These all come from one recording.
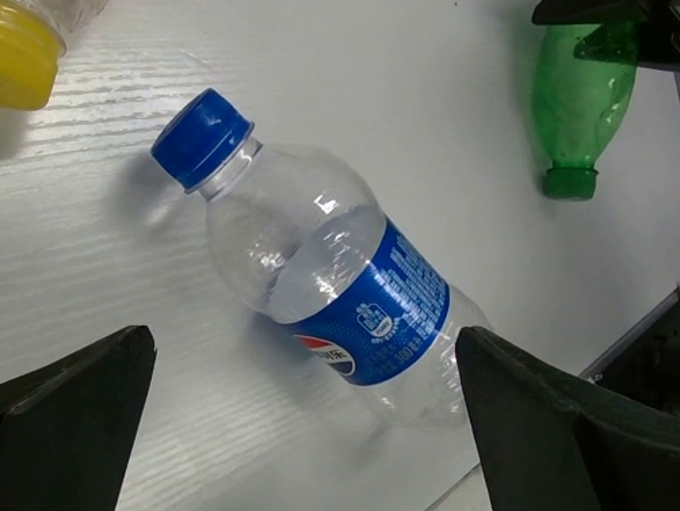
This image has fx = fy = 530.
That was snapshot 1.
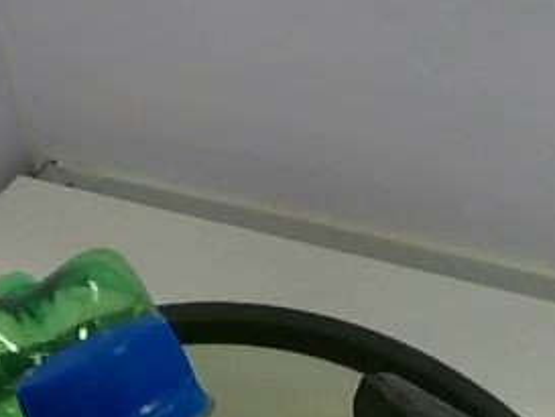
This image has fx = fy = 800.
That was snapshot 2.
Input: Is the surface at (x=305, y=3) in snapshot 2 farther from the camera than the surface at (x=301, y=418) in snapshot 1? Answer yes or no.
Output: yes
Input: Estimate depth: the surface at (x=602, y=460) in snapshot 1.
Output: 7.4 cm
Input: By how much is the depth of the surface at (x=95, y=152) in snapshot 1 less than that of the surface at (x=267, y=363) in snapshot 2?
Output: 4.9 cm
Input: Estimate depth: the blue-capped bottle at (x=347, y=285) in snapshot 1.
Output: 17.5 cm
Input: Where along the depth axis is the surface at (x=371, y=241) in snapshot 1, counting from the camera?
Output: 18.0 cm
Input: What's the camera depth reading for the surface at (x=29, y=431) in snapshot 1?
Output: 8.7 cm
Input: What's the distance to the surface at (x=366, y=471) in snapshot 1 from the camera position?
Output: 23.6 cm
